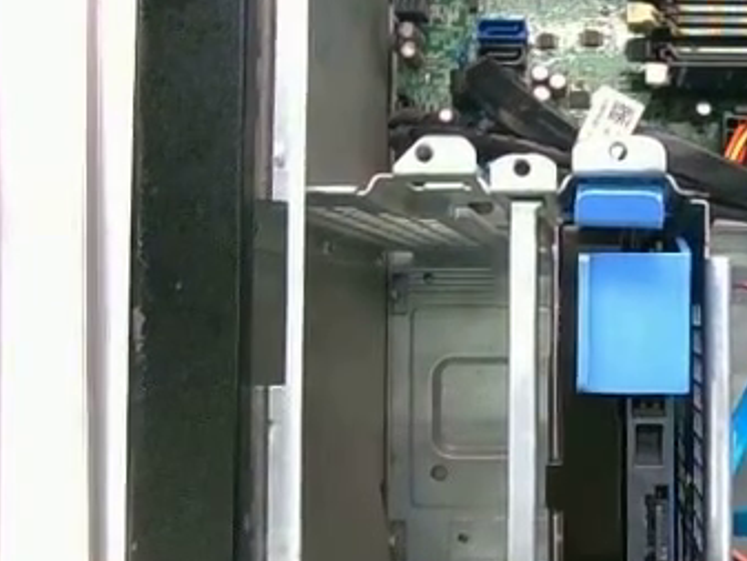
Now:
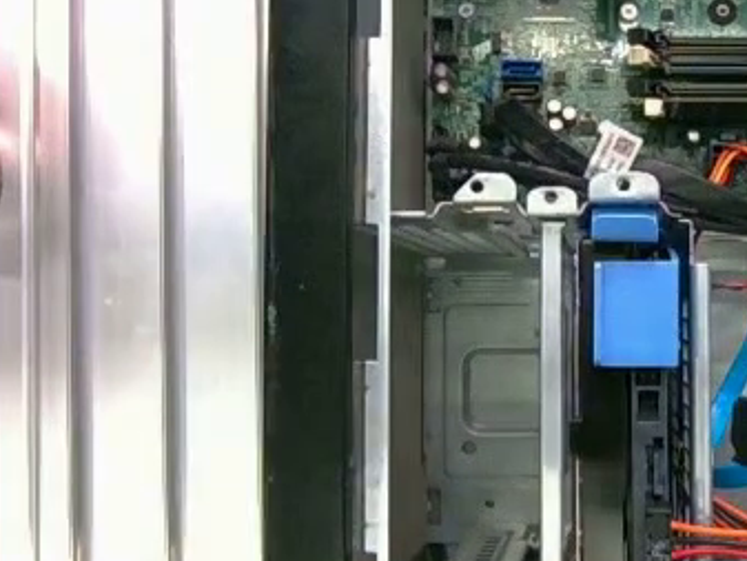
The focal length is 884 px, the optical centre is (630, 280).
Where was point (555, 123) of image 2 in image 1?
[541, 92]
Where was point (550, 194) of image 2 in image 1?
[521, 163]
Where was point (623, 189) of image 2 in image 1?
[619, 159]
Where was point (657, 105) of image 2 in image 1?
[661, 71]
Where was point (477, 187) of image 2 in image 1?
[425, 155]
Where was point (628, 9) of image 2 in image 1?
out of view
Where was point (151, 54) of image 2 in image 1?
[73, 13]
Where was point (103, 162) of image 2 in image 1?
[16, 138]
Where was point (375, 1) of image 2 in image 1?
out of view
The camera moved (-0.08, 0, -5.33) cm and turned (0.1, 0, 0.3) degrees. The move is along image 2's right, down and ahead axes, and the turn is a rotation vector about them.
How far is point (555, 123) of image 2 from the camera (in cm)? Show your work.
Match in image 1: (541, 92)
Lens distortion: small
Without the rotation = (541, 92) rotated by (-0.1, 0, -0.3) degrees = (540, 94)
Disparity in y = 94 - 123 = -29 px
Pixels from centre = 94 - 280 = -186 px
Depth = (focal length * move down - pixels from centre * move ahead) / disparity = (884 * 0 - (-186) * (-5.33)) / (-29) = (0 - 991.38) / (-29) = -991.38 / (-29) = 34.2 cm
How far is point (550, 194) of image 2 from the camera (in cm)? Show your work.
Match in image 1: (521, 163)
Lens distortion: small
Without the rotation = (521, 163) rotated by (-0.1, 0, -0.3) degrees = (520, 165)
Disparity in x = 520 - 550 = -30 px
Pixels from centre = 520 - 630 = -110 px
Depth = (focal length * move right - pixels from centre * move ahead) / disparity = (884 * (-0.08) - (-110) * (-5.33)) / (-30) = (-70.72 - 586.3) / (-30) = -657.02 / (-30) = 21.9 cm
